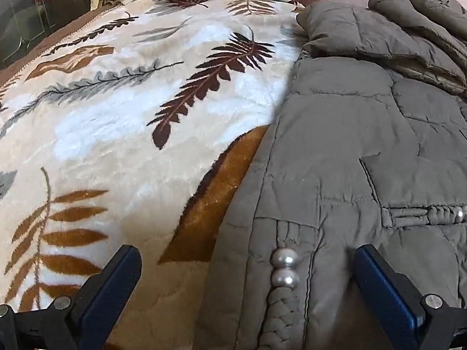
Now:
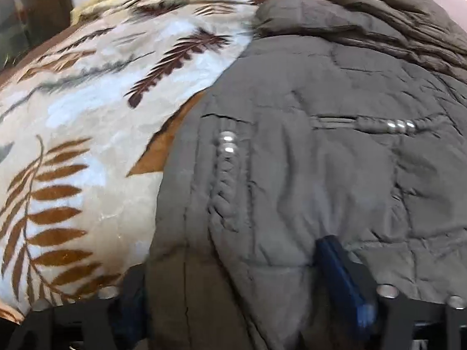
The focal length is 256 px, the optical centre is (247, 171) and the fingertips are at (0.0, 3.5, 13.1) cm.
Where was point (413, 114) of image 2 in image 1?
out of view
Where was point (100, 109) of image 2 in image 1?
[117, 144]
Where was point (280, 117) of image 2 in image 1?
[347, 216]
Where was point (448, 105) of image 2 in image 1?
out of view
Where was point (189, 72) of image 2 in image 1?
[227, 100]
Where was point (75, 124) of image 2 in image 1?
[87, 163]
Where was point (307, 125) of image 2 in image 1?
[377, 224]
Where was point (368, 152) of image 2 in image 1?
[439, 257]
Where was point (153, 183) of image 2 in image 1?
[194, 279]
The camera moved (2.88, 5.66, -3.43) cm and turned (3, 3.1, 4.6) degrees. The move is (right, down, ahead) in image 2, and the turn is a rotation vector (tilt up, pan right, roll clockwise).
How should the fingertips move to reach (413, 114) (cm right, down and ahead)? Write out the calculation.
In image 1: out of view, so can't triangulate
Depth ≈ 17.3 cm
Right of the camera ≈ 13.4 cm
Down from the camera ≈ -4.6 cm
Offset = (right, down, depth) - fingertips = (13.4, -4.6, 17.3) - (0.0, 3.5, 13.1) = (13.4, -8.1, 4.2) cm
Between the fingers? no
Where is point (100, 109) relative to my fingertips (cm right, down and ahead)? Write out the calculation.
In image 1: (117, 144)
Lens distortion: too large to triangulate
Depth ≈ 21.4 cm
Right of the camera ≈ -14.3 cm
Down from the camera ≈ -6.0 cm
Offset = (right, down, depth) - fingertips = (-14.3, -6.0, 21.4) - (0.0, 3.5, 13.1) = (-14.3, -9.5, 8.3) cm
Between the fingers? no
